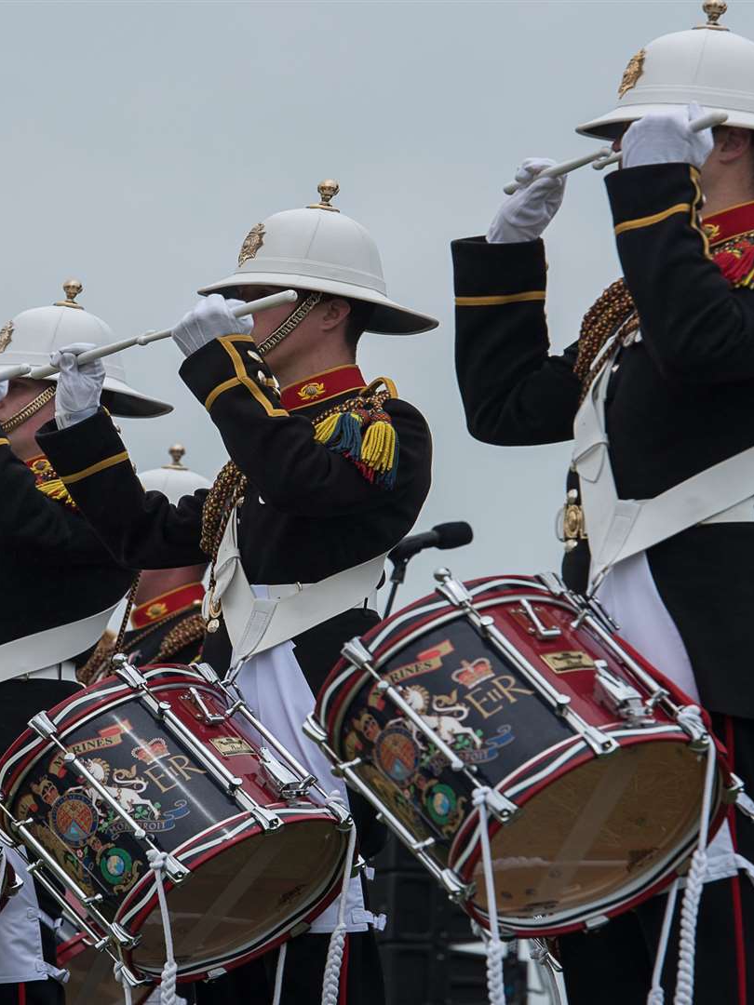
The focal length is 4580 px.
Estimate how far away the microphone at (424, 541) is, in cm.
1247.7
